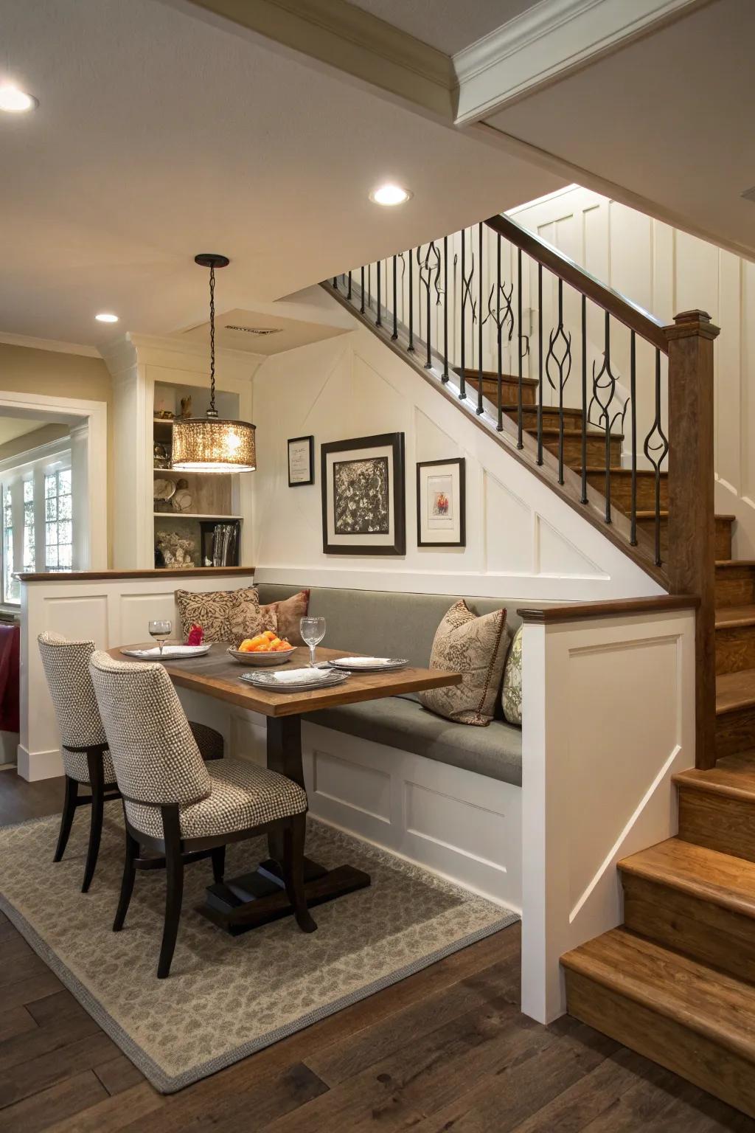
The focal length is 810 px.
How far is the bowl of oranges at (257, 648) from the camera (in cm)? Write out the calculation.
Endpoints: (236, 661), (287, 640)
Actual size ≈ 21.9 cm
Size in pixels = √((287 − 236)² + (661 − 640)²) = 55 px
Depth = focal length × actual size ÷ size in pixels = 810 × 21.9 ÷ 55 = 322.5 cm
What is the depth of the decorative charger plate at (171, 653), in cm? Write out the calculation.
Endpoints: (123, 653), (210, 649)
Actual size ≈ 37.3 cm
Size in pixels = √((210 − 123)² + (653 − 649)²) = 87 px
Depth = focal length × actual size ÷ size in pixels = 810 × 37.3 ÷ 87 = 347.3 cm
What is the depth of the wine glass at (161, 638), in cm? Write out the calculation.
Endpoints: (160, 620), (160, 656)
Actual size ≈ 15.2 cm
Size in pixels = 656 − 620 = 36 px
Depth = focal length × actual size ÷ size in pixels = 810 × 15.2 ÷ 36 = 342.0 cm
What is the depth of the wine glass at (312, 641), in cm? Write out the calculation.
Endpoints: (312, 617), (312, 667)
Actual size ≈ 18.6 cm
Size in pixels = 667 − 617 = 50 px
Depth = focal length × actual size ÷ size in pixels = 810 × 18.6 ÷ 50 = 301.3 cm
